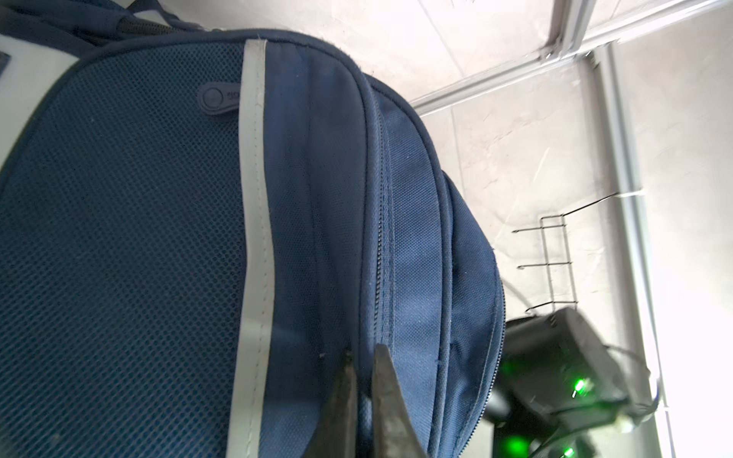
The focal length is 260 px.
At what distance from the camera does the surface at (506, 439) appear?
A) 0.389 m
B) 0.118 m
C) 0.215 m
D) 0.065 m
C
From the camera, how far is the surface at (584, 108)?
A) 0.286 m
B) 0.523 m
B
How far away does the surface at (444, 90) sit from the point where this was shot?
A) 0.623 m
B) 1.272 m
A
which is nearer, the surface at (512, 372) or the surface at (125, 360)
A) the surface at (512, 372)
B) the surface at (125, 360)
B
